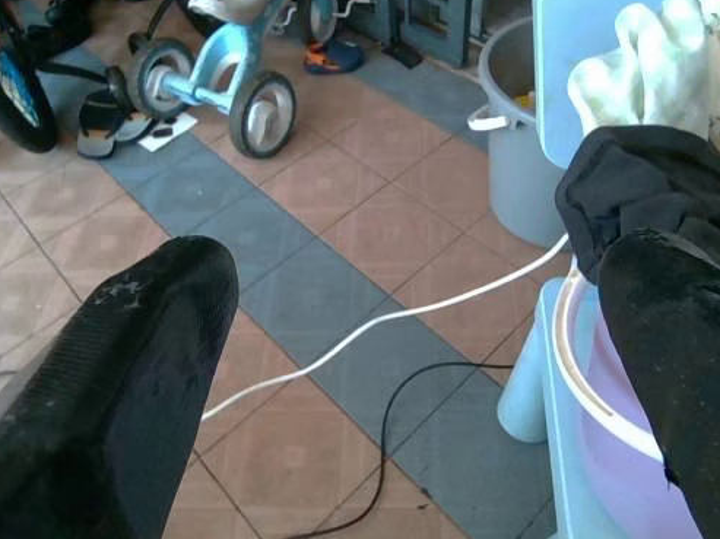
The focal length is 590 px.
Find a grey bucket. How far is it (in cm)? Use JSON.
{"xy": [522, 202], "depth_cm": 98.5}
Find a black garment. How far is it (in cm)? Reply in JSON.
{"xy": [671, 243], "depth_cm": 9.3}
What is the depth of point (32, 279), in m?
1.048
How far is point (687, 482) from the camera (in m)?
0.078
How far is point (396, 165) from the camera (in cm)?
117.7
